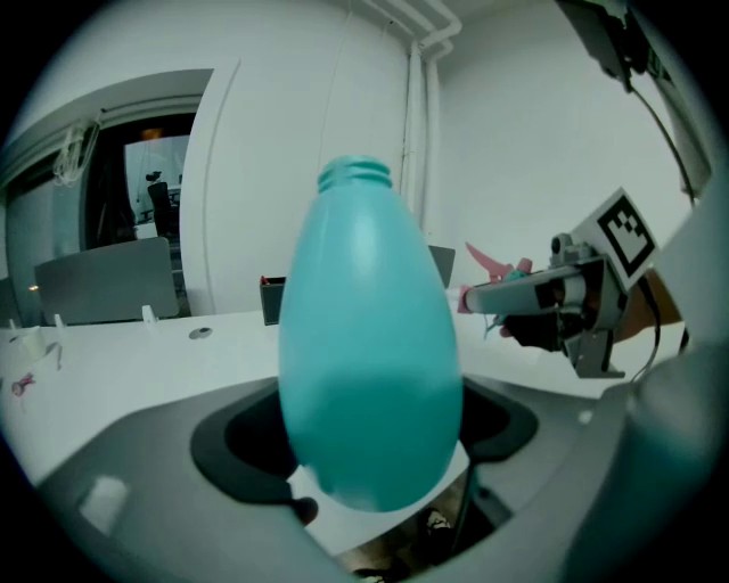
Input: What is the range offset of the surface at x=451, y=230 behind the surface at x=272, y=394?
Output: ~36.4 inches
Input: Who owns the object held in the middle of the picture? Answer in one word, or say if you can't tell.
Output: Unknown
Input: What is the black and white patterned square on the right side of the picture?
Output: A printed visual marker
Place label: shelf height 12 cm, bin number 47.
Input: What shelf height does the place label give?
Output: 12 cm
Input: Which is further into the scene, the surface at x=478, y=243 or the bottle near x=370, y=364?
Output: the surface at x=478, y=243
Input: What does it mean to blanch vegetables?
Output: Boil briefly, then cool in ice water
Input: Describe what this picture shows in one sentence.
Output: A gripper holds a teal bottle without a cap above a white table, with another gripper-like device holding a pink and teal item on the right and a window in the white wall on the left.
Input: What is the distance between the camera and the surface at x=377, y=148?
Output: ~31.1 inches
